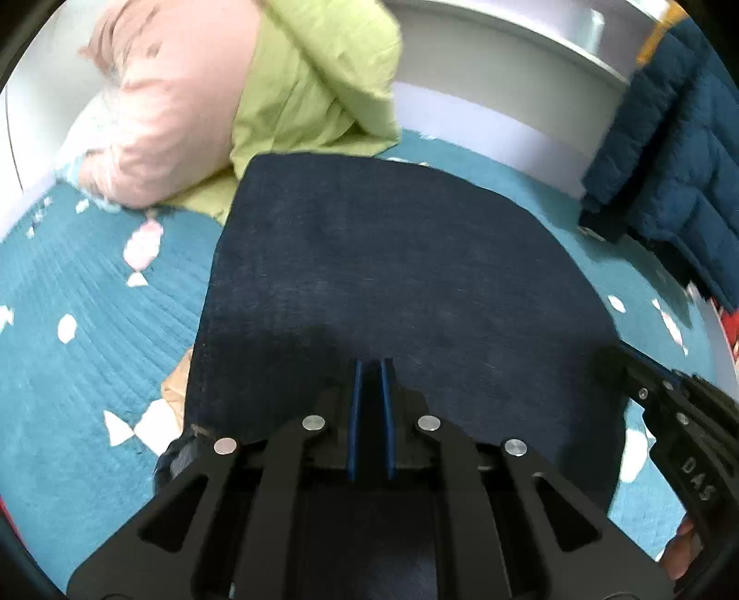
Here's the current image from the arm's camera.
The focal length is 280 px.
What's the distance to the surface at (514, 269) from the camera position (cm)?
15.5 centimetres
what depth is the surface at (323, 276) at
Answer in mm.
139 millimetres
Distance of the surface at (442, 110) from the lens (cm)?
62.2 centimetres
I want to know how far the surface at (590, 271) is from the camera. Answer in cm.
41.4 centimetres
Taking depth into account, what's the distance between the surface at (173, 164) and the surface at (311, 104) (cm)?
21.5 centimetres
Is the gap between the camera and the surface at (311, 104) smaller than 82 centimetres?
yes
